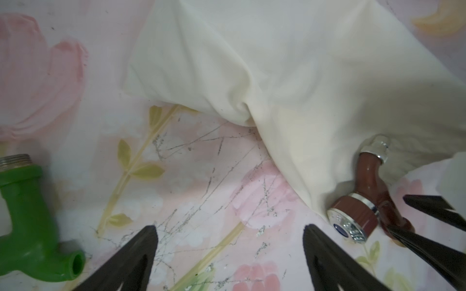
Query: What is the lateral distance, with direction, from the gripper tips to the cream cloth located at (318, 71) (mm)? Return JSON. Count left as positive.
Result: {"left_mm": -79}
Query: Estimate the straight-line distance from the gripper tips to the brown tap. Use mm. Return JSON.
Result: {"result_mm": 153}
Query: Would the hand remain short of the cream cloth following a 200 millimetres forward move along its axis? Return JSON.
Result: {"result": false}
